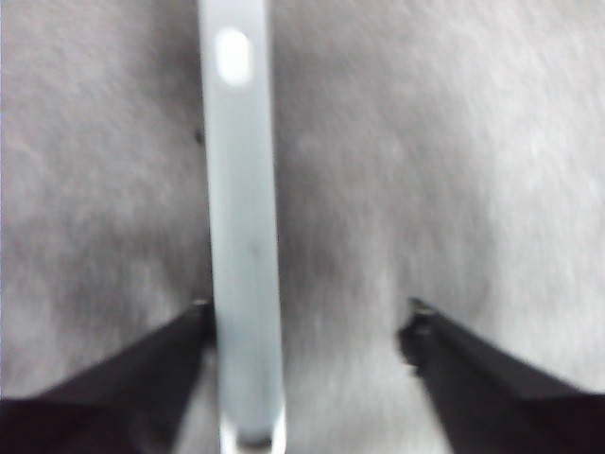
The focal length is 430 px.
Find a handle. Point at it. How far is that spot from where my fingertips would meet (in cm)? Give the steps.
Where the fingertips would meet: at (309, 314), depth ≈ 13.3 cm
Handle: at (242, 236), depth ≈ 12.0 cm
Forward = object depth - fingertip depth = 12.0 - 13.3 = -1.3 cm
Right of the fingertips ≈ -1.9 cm
Down from the fingertips ≈ -2.4 cm
Straight-line distance = sqrt(forward^2 + right^2 + down^2) = sqrt((-1.3)^2 + (-1.9)^2 + (-2.4)^2) = 3.3 cm
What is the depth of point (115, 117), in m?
0.138
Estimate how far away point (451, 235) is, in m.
0.149
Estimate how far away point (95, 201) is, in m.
0.135
